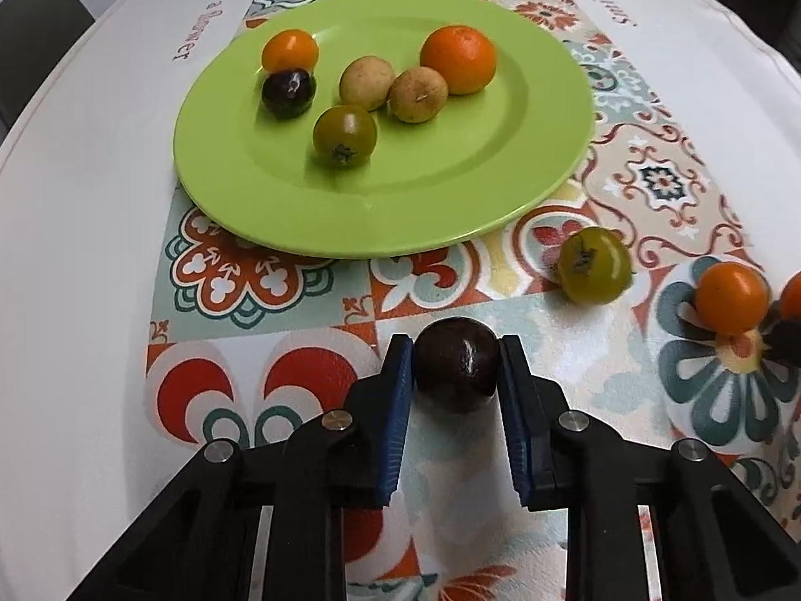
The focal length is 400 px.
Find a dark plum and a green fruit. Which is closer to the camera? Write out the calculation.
Dark plum: pixel (458, 372), depth ≈ 10.6 cm
Green fruit: pixel (593, 264), depth ≈ 13.1 cm
Depths: 10.6 < 13.1
Closer to the camera: dark plum
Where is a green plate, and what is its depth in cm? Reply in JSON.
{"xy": [459, 195], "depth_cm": 15.1}
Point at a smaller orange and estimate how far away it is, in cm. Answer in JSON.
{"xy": [732, 296], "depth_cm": 12.5}
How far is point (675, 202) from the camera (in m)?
0.178
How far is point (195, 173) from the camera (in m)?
0.145
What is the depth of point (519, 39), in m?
0.216
